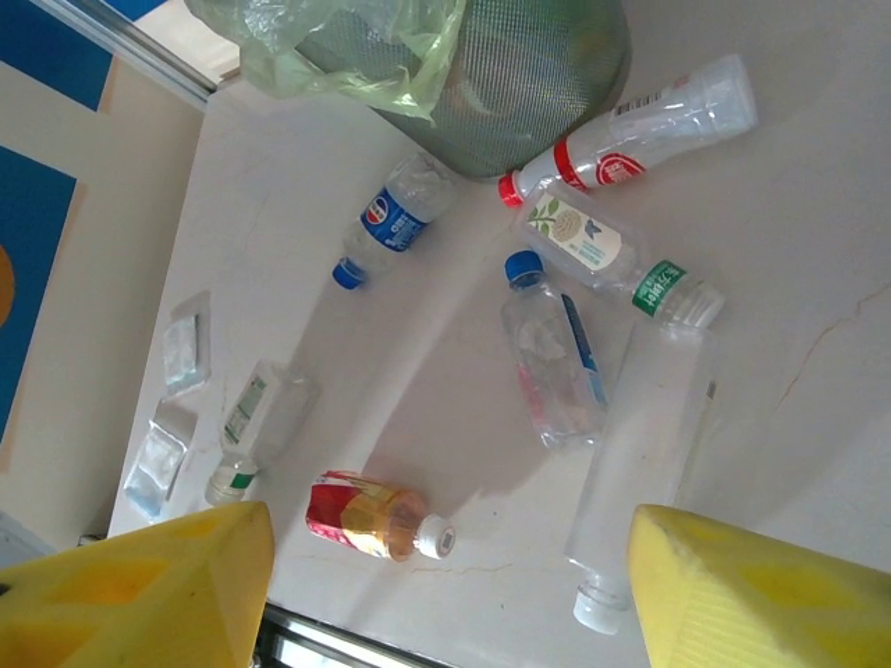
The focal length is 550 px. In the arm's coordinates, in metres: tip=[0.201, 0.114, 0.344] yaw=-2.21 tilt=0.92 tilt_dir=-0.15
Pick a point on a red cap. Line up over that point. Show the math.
Red cap: pixel (508, 191)
Spot straight below the gripper: (707, 515)
Gap right in the picture ~ -0.124 m
Gap up in the picture ~ 0.273 m
Picture right, in the arm's axes = (cos(yaw), sin(yaw)) = (cos(-2.21), sin(-2.21)) = (-0.597, -0.803)
Picture up, in the arm's axes = (-sin(yaw), cos(yaw)) = (0.803, -0.597)
Move = gap right * picture right + gap up * picture up = -0.124 * (-0.597, -0.803) + 0.273 * (0.803, -0.597) = (0.293, -0.063) m
Target = tip + move = (0.201, 0.114) + (0.293, -0.063) = (0.494, 0.051) m
Length of the move = sqrt(0.293**2 + (-0.063)**2) = 0.300 m
Lined up before moving (within 0.02 m)? 0.300 >= 0.02, so no
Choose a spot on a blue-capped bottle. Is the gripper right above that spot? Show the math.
Blue-capped bottle: pixel (415, 195)
Spot straight below the gripper: (707, 515)
Gap right in the picture ~ -0.209 m
Gap up in the picture ~ 0.283 m
Picture right, in the arm's axes = (cos(yaw), sin(yaw)) = (cos(-2.21), sin(-2.21)) = (-0.597, -0.803)
Picture up, in the arm's axes = (-sin(yaw), cos(yaw)) = (0.803, -0.597)
Move = gap right * picture right + gap up * picture up = -0.209 * (-0.597, -0.803) + 0.283 * (0.803, -0.597) = (0.352, -0.001) m
Target = tip + move = (0.201, 0.114) + (0.352, -0.001) = (0.553, 0.113) m
Length of the move = sqrt(0.352**2 + (-0.001)**2) = 0.352 m
Lined up (within 0.02 m)? 0.352 >= 0.02, so no
